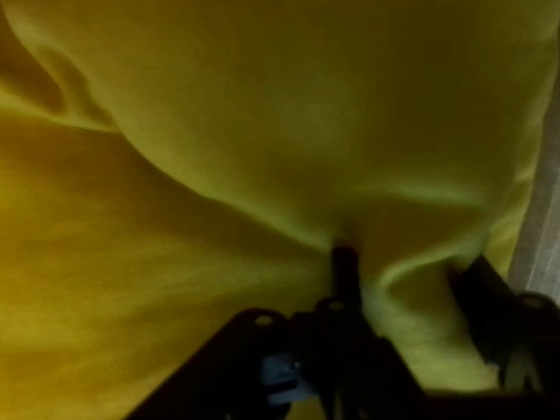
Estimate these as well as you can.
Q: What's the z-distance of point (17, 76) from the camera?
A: 6.1 inches
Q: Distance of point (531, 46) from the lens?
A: 5.0 inches
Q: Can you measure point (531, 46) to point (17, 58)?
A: 5.8 inches
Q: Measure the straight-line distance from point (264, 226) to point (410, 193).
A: 1.8 inches
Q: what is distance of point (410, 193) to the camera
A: 5.6 inches
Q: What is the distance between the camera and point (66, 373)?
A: 7.1 inches
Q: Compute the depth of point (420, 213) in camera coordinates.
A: 5.6 inches
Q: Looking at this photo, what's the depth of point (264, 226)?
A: 6.1 inches
